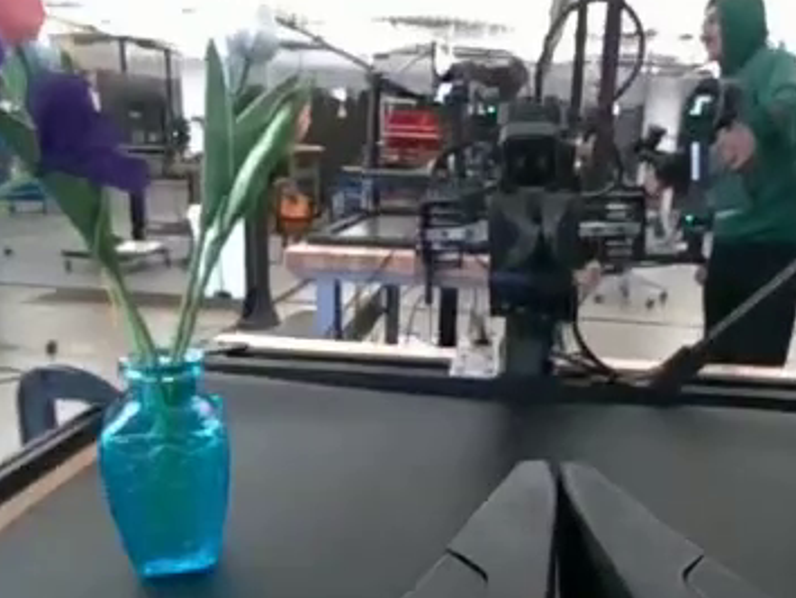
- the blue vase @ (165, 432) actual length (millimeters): 124
